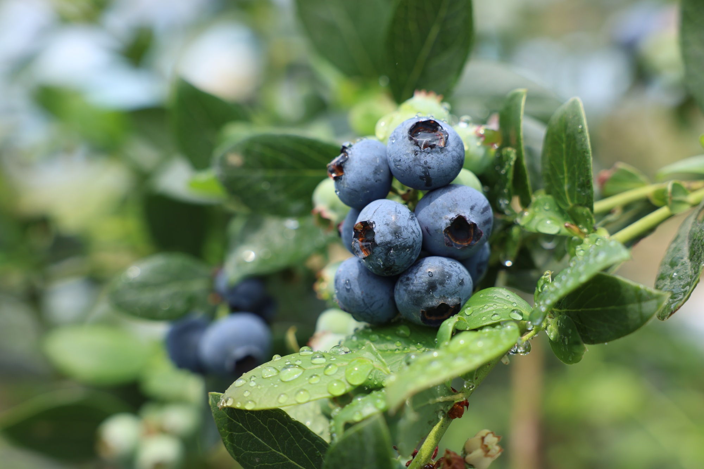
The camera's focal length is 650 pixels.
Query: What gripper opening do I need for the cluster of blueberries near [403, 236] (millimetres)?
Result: 31 millimetres.
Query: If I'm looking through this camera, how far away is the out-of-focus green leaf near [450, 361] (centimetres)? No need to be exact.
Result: 11 centimetres.
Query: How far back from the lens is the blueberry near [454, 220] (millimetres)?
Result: 131 millimetres.
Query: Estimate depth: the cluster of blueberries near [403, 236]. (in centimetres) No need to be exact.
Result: 13 centimetres.
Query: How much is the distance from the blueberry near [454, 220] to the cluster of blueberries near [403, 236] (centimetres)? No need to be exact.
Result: 1 centimetre.
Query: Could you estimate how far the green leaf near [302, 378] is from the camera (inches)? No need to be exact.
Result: 5 inches.
